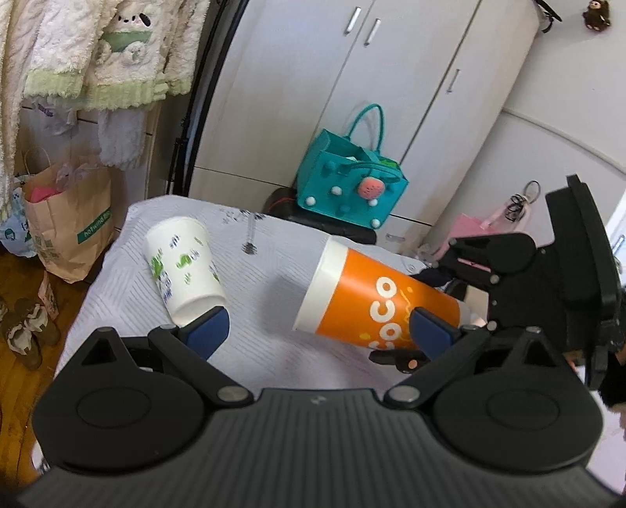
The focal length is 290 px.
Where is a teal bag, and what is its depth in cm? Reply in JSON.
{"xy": [344, 180], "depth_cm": 80.0}
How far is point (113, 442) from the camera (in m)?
0.035
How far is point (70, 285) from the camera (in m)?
0.710
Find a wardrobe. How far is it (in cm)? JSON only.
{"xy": [301, 66], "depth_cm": 74.7}
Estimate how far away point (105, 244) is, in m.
0.838
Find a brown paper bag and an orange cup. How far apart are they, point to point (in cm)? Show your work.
Brown paper bag: at (70, 226), depth ~ 63.2 cm
Orange cup: at (357, 300), depth ~ 18.5 cm
Offset in the image plane ~ 76.1 cm
Depth offset = 63.2 - 18.5 = 44.7 cm
Straight-line distance = sqrt(offset in the image plane**2 + depth offset**2) = sqrt(76.1**2 + 44.7**2) = 88.3 cm
